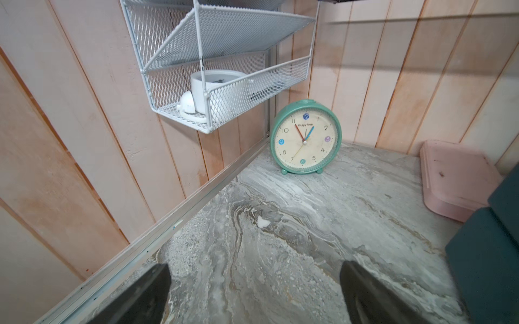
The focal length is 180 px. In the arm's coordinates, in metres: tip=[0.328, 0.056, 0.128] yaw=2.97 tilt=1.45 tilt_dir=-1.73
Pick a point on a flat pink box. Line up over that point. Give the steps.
Flat pink box: at (454, 180)
Going straight down, the gripper lands: below the image
Error right in the image ~ 0.296 m
Error up in the image ~ 0.163 m
Image right, in the arm's axes = (cos(yaw), sin(yaw)) = (cos(2.97), sin(2.97)) = (-0.985, 0.171)
Image up, in the arm's axes = (-sin(yaw), cos(yaw)) = (-0.171, -0.985)
Move = error right * image right + error up * image up = 0.296 * (-0.985, 0.171) + 0.163 * (-0.171, -0.985) = (-0.319, -0.110) m
Goal = tip + move = (0.328, 0.056) + (-0.319, -0.110) = (0.009, -0.054) m
Distance to move = sqrt((-0.319)**2 + (-0.110)**2) = 0.337 m
Lined up to begin with (within 0.02 m)? 0.337 >= 0.02, so no
